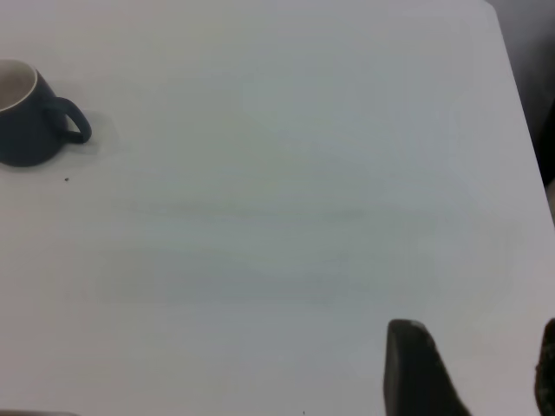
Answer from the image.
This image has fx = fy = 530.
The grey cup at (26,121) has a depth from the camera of 52.9 centimetres.
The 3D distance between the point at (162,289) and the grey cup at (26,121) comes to 21.7 centimetres.
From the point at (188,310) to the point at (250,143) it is 20.7 centimetres.
